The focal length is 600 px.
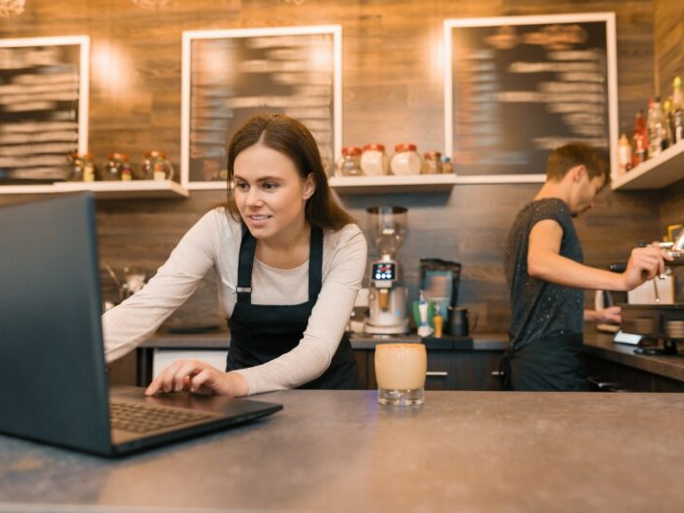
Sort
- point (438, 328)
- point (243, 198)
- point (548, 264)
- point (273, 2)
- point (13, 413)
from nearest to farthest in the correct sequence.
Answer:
1. point (13, 413)
2. point (243, 198)
3. point (548, 264)
4. point (438, 328)
5. point (273, 2)

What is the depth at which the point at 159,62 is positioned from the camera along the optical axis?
3187 millimetres

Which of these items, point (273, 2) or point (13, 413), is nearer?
point (13, 413)

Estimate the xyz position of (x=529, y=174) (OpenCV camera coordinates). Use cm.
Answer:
(91, -40, 289)

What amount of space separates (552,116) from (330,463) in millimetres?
2645

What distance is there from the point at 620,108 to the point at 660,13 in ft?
1.54

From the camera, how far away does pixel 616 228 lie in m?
2.89

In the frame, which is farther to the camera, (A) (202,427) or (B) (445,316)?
(B) (445,316)

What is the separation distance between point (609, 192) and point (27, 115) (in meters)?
2.99

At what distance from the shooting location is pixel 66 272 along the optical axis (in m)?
0.58

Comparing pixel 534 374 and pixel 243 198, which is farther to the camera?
pixel 534 374

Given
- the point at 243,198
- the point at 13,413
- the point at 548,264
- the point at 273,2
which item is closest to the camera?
the point at 13,413

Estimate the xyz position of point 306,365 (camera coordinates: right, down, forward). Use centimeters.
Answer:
(-7, 21, 117)

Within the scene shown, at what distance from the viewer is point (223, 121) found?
309cm

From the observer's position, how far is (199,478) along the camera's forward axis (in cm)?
55

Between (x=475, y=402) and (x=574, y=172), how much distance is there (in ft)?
4.83

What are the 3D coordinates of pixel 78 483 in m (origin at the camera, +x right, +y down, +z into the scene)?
(-0.23, 0.20, 0.54)

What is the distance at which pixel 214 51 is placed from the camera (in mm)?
3113

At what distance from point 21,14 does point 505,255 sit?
2.86 m

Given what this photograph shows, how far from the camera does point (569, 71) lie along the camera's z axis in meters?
2.88

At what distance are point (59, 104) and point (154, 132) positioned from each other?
0.52 meters

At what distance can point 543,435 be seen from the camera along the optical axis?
712 millimetres

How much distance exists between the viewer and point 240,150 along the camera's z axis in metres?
1.47
